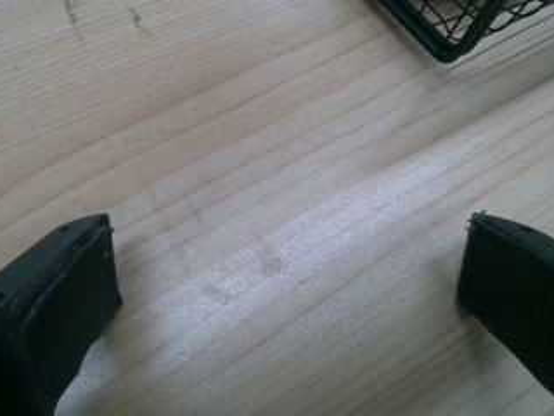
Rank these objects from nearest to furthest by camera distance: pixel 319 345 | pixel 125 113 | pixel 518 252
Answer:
pixel 518 252, pixel 319 345, pixel 125 113

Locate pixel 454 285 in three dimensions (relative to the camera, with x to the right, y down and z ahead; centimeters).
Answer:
(4.7, 2.1, 10.4)

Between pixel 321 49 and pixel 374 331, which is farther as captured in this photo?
pixel 321 49

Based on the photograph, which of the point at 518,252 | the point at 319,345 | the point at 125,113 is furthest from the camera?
the point at 125,113

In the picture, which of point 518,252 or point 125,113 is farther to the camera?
point 125,113

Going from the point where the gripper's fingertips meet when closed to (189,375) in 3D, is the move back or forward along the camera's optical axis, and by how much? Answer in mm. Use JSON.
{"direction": "back", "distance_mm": 23}

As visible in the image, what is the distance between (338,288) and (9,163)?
0.10 metres

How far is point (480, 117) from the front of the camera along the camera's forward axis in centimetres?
12.6

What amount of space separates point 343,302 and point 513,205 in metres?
0.06

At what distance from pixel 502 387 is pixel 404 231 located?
0.04m

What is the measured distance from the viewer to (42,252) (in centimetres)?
6.5

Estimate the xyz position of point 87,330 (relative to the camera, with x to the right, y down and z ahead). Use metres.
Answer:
(-0.038, 0.025, 0.073)

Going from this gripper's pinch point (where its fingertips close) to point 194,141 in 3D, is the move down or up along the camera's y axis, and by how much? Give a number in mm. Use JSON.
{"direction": "up", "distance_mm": 28}

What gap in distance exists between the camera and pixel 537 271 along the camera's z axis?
71mm

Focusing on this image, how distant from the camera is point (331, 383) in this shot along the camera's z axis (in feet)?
0.30

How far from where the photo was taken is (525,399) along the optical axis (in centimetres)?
9.5

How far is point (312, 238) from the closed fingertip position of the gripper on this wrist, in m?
0.01

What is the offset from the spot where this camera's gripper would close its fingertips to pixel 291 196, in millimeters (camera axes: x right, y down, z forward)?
(4, -11, -3)

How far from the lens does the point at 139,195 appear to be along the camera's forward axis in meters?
0.11

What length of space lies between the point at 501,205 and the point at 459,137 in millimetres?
24

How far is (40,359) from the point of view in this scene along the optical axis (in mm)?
58

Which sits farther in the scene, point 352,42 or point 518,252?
point 352,42

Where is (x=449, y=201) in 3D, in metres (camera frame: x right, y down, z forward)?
(0.050, -0.002, 0.114)

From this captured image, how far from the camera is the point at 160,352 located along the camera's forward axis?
0.09m

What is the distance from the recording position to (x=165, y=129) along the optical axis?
11.7 cm
